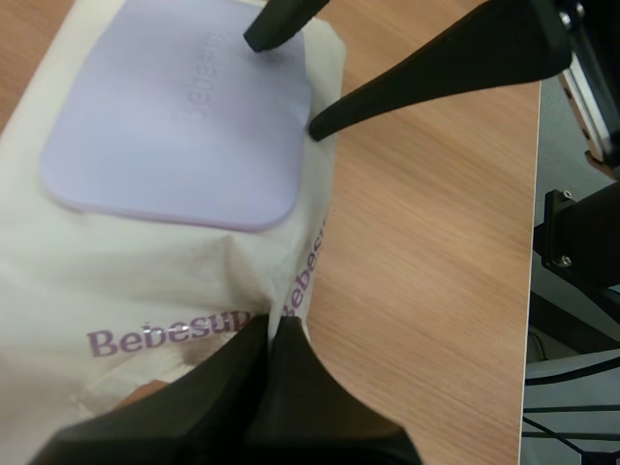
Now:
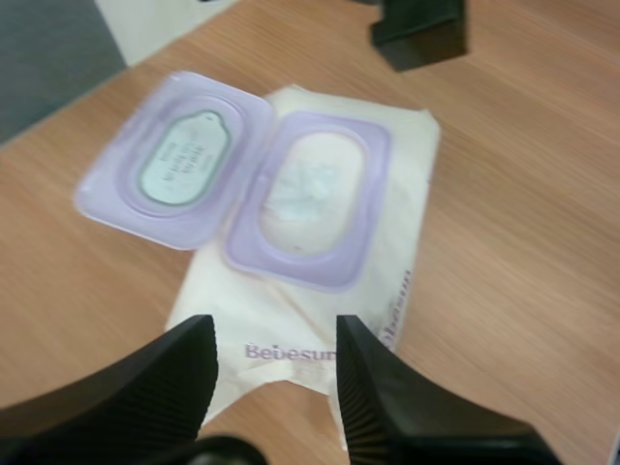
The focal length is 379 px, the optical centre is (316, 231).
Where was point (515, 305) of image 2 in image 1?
[422, 245]
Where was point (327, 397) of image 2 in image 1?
hidden
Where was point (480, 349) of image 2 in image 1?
[395, 296]
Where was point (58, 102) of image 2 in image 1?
out of view
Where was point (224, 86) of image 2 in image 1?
out of view
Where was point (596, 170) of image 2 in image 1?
[468, 111]
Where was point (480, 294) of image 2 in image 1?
[387, 238]
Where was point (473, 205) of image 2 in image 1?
[366, 144]
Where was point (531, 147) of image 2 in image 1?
hidden
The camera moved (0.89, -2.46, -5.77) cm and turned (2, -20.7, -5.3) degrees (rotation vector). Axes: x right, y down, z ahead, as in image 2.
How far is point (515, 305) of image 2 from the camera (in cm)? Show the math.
Same point in image 1: (422, 245)
Lens distortion: small
Corrected for the turn = (422, 245) rotated by (-2, 20.7, 5.3) degrees = (592, 281)
Parallax in x = 592 - 515 = 77 px
Pixels from centre = 592 - 316 = 276 px
Depth = (focal length * move right - pixels from centre * move ahead) / parallax = (379 * 0.89 - 276 * (-5.77)) / 77 = (337.31 - (-1592.52)) / 77 = 1929.83 / 77 = 25.1 cm
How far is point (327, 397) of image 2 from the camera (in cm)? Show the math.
Same point in image 1: hidden, so can't triangulate
Depth: about 21.9 cm
